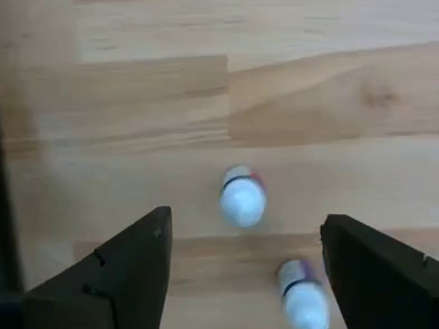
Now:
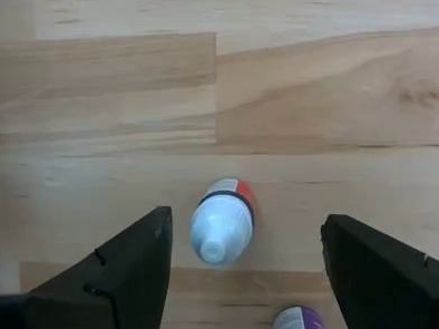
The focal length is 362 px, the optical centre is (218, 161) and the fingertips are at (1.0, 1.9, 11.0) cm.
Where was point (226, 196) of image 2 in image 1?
[244, 179]
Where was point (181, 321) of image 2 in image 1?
[203, 277]
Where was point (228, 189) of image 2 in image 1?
[245, 174]
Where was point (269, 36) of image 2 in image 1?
[267, 56]
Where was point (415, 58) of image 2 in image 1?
[376, 70]
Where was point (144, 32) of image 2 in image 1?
[169, 56]
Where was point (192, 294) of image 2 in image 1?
[211, 257]
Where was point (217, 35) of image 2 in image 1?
[228, 56]
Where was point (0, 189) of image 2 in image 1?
[52, 184]
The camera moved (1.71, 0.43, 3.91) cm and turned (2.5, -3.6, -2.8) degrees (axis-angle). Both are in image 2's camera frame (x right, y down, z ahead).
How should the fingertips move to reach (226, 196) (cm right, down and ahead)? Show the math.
Match in image 1: (244, 179)
Lens distortion: small
With the camera's turn undone = (244, 179) rotated by (-2.5, 3.6, 2.8) degrees = (266, 197)
Parallax in x = 266 - 226 = 40 px
Pixels from centre = 266 - 218 = 48 px
Depth = (focal length · move right - pixels from centre · move ahead) / parallax = (362 · 1.71 - 48 · 3.91) / 40 = (619.02 - 187.68) / 40 = 431.34 / 40 = 10.8 cm
Right of the camera = (x - centre x) · depth / focal length = (226 - 218) · 10.8 / 362 = 0.2 cm
Down from the camera = (y - centre y) · depth / focal length = (196 - 161) · 10.8 / 362 = 1.0 cm
From the fingertips = (right, down, depth) - fingertips = (0.2, 1.0, 10.8) - (1.0, 1.9, 11.0) = (-0.8, -0.9, -0.2) cm
Is that point where the fingertips would close? yes
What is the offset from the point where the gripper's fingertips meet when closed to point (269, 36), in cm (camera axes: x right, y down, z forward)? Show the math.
Match in image 1: (267, 56)
Lens distortion: small
With the camera's turn undone = (267, 56) rotated by (-2.5, 3.6, 2.8) degrees = (294, 75)
Parallax in y = 75 - 36 = 39 px
Pixels from centre = 75 - 161 = -86 px
Depth = (focal length · move down - pixels from centre · move ahead) / parallax = (362 · 0.43 - (-86) · 3.91) / 39 = (155.66 - (-336.26)) / 39 = 491.92 / 39 = 12.6 cm
Right of the camera = (x - centre x) · depth / focal length = (269 - 218) · 12.6 / 362 = 1.8 cm
Down from the camera = (y - centre y) · depth / focal length = (36 - 161) · 12.6 / 362 = -4.4 cm
From the fingertips = (right, down, depth) - fingertips = (1.8, -4.4, 12.6) - (1.0, 1.9, 11.0) = (0.8, -6.3, 1.6) cm
Is that point where the fingertips would close? no
